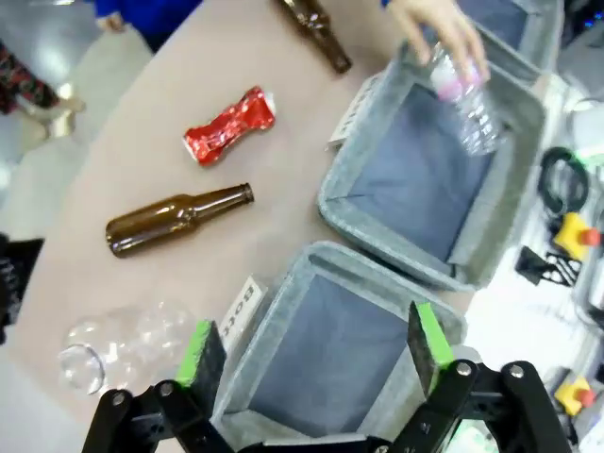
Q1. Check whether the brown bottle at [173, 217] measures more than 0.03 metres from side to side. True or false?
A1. True.

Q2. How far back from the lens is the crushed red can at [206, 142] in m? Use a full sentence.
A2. The photo places the crushed red can at [206, 142] at a depth of 0.400 metres.

